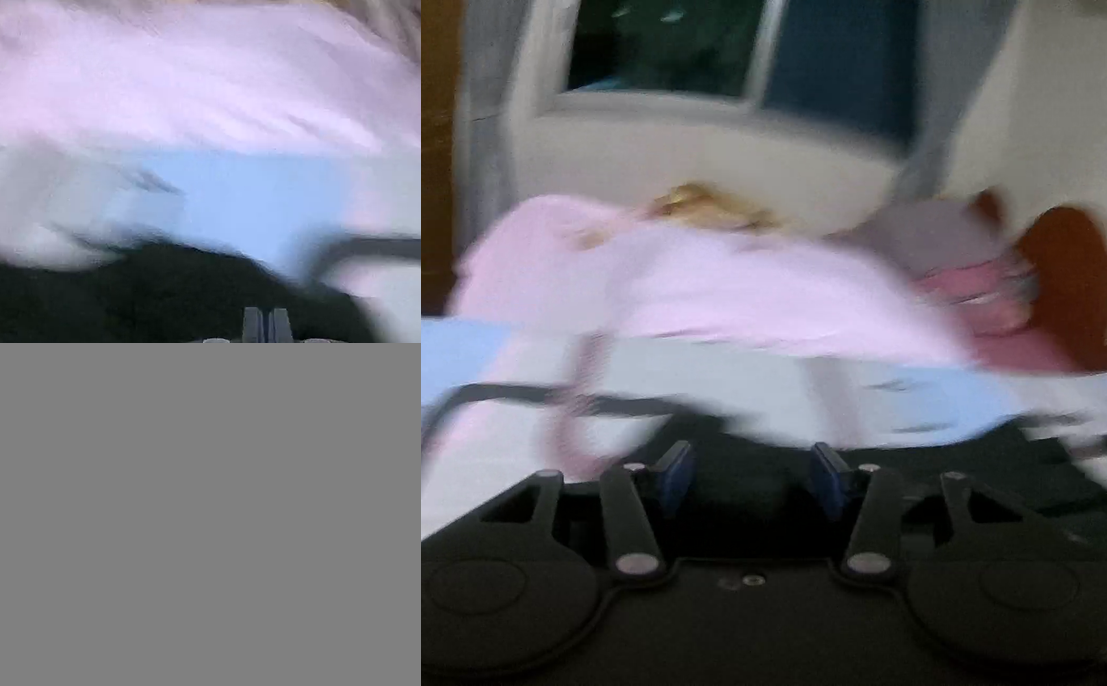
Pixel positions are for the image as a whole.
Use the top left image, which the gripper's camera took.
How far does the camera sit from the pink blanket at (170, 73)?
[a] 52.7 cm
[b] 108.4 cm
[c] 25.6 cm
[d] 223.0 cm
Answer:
[a] 52.7 cm
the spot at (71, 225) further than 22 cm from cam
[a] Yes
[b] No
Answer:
[a] Yes
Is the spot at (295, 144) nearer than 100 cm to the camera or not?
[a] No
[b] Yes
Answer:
[b] Yes
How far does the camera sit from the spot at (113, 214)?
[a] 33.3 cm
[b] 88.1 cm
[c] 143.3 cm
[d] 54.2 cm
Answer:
[a] 33.3 cm
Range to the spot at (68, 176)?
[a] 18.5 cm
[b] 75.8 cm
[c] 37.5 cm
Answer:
[c] 37.5 cm
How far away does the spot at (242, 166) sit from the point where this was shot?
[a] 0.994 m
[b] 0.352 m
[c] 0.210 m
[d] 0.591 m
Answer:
[b] 0.352 m
